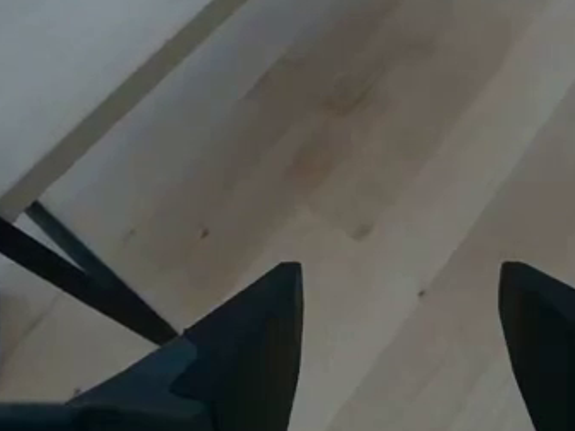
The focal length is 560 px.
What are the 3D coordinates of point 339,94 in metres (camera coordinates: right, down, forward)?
(0.036, -0.081, 0.370)

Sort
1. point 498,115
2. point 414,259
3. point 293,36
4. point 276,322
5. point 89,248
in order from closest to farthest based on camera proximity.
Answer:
point 276,322, point 414,259, point 498,115, point 89,248, point 293,36

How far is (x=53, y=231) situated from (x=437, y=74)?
27.3 cm

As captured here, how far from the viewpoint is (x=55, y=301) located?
0.36 metres

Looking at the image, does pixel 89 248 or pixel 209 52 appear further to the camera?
pixel 209 52

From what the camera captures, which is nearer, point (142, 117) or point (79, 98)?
point (79, 98)

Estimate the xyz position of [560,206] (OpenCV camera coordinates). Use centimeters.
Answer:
(15.0, -0.5, 28.9)

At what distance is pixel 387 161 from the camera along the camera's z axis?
33.4 cm

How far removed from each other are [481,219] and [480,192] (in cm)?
1.8

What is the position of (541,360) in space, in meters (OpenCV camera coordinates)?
(0.040, 0.023, 0.084)

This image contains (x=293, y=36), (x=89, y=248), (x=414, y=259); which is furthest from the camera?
(x=293, y=36)

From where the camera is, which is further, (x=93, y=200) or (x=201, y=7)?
(x=93, y=200)

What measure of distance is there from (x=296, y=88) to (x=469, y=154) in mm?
130

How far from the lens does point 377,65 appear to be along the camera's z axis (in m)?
0.37

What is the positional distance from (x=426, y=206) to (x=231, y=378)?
0.860ft

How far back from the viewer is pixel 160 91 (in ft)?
1.38

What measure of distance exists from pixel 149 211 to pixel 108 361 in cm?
9.5

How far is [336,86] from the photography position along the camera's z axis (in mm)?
374

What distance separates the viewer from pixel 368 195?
32.7 centimetres

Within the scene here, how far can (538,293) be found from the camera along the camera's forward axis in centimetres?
8.5

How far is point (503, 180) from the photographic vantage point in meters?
0.31

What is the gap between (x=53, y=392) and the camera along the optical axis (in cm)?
32.7

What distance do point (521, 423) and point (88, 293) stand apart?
0.669ft
